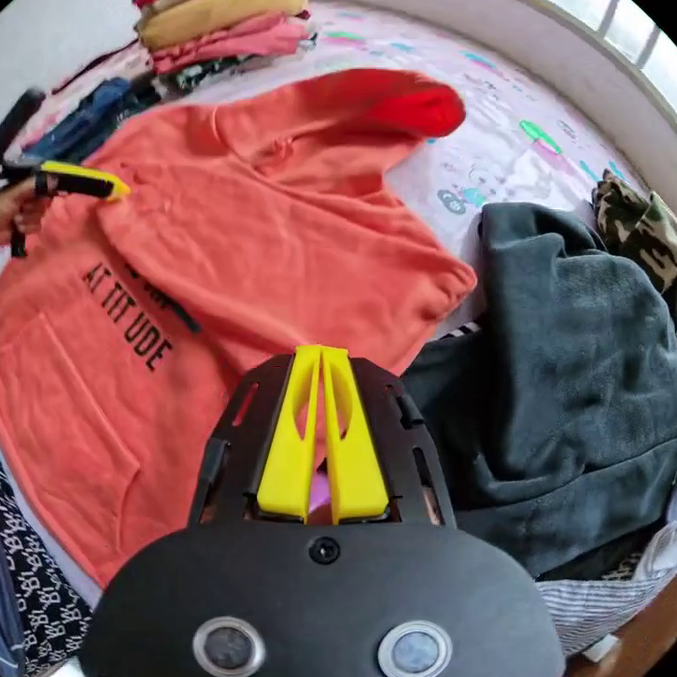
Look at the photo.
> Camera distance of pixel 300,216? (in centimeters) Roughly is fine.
32 centimeters or so.
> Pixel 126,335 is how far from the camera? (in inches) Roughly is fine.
Maybe 11 inches.
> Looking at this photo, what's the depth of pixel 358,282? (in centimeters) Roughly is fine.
I'd say 29 centimeters.
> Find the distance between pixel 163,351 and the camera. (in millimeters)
276 millimeters, roughly.
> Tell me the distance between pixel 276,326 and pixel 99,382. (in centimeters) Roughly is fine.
About 27 centimeters, straight-line.
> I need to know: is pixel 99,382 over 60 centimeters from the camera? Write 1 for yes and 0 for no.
0
